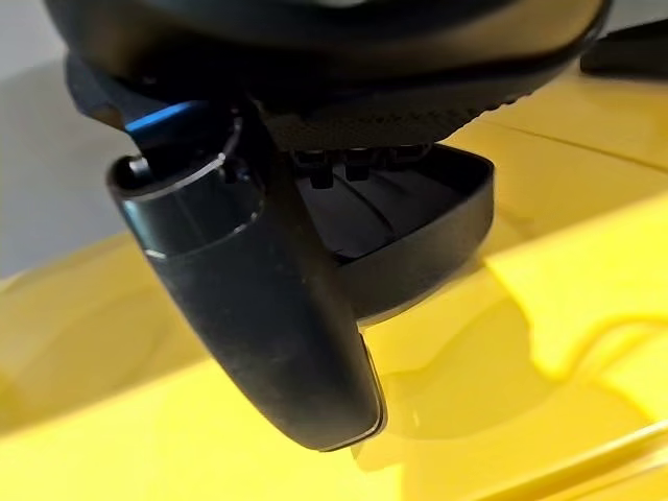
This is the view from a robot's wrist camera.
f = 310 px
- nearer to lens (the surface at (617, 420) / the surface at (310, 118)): surface at (310, 118)
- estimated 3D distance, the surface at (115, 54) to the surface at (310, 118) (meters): 0.032
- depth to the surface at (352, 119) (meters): 0.064
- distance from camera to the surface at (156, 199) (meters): 0.050
